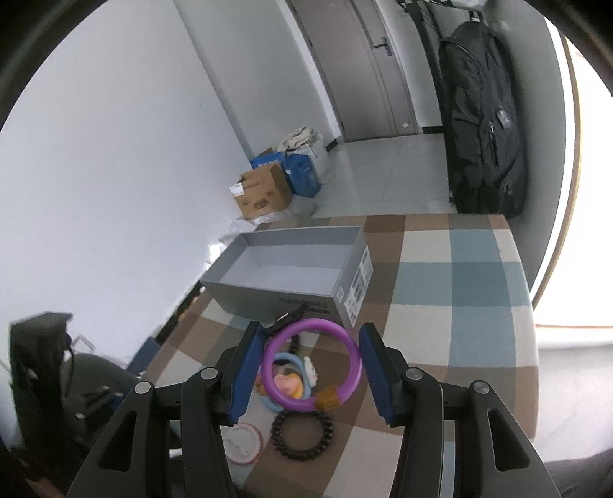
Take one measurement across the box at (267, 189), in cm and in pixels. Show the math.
Physical size ≈ 28.5 cm
Endpoints: (236, 201), (286, 182)
Size in pixels = sqrt((286 - 236)^2 + (201 - 182)^2) = 53 px
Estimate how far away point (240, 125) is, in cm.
125.6
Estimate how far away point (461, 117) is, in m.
0.296
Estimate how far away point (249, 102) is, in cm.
127.9
